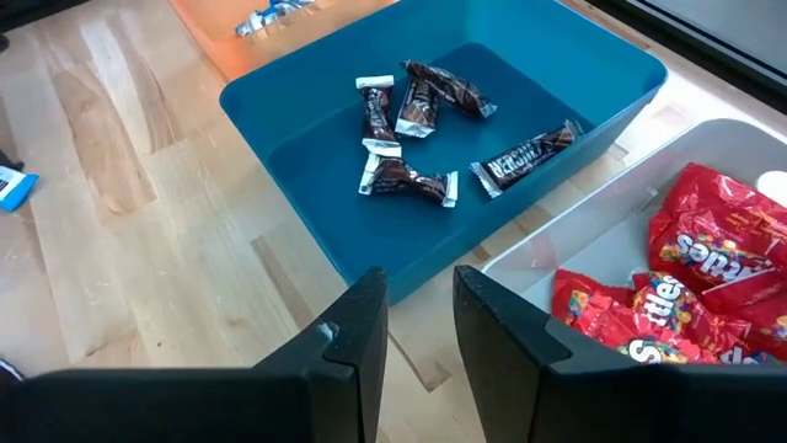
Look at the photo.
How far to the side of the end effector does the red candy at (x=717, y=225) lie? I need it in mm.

right: 179 millimeters

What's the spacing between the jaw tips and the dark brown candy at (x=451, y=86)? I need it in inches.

9.7 inches

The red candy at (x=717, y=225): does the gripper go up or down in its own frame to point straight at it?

down

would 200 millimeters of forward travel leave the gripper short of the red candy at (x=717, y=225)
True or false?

false

